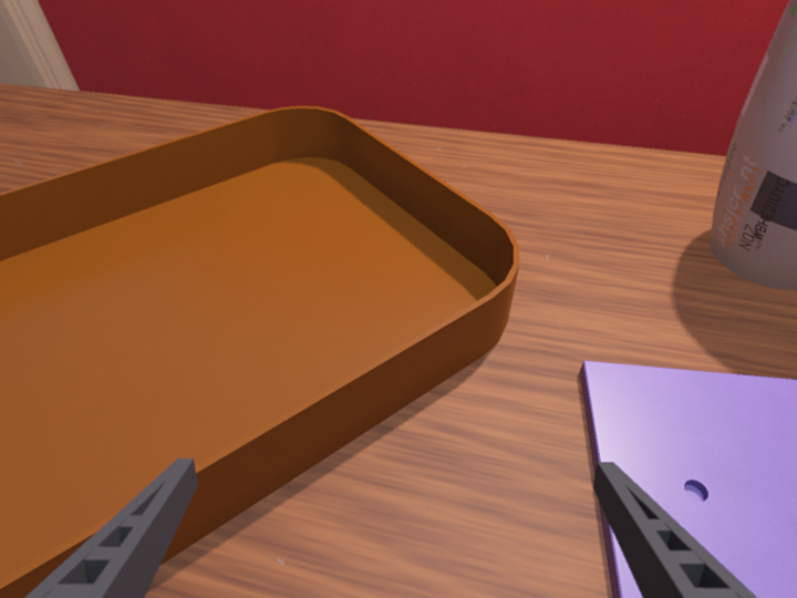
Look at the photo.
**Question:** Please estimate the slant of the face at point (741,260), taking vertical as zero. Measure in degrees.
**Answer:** 17

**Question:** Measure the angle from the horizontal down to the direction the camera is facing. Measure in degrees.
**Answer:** 45

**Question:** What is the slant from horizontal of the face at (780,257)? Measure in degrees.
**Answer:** 77

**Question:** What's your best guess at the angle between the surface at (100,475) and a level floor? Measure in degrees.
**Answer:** 0

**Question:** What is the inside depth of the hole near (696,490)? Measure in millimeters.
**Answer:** 4

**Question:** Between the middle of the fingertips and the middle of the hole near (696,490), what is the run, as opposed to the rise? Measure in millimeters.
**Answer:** 109

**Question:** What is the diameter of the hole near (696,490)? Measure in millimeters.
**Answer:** 8

